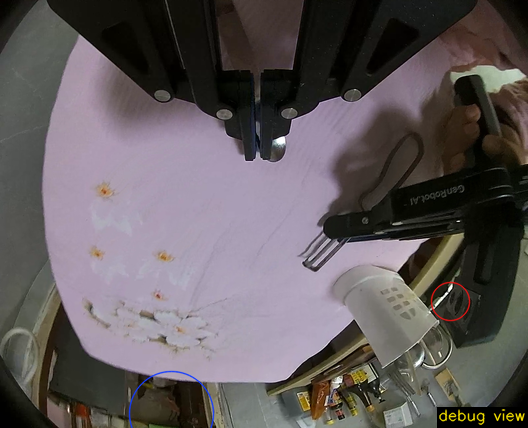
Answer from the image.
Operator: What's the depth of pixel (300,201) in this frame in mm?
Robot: The camera is 160mm from pixel (300,201).
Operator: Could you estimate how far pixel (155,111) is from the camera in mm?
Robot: About 106mm from the camera.
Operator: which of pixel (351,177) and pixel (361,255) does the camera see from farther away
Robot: Pixel (361,255) is further.
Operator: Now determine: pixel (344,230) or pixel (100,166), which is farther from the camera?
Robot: Pixel (344,230), it's more distant.
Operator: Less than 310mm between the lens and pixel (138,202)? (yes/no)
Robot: Yes
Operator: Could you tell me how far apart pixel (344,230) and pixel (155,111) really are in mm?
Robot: They're about 158mm apart.
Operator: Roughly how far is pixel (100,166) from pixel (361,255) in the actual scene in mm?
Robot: Roughly 275mm.
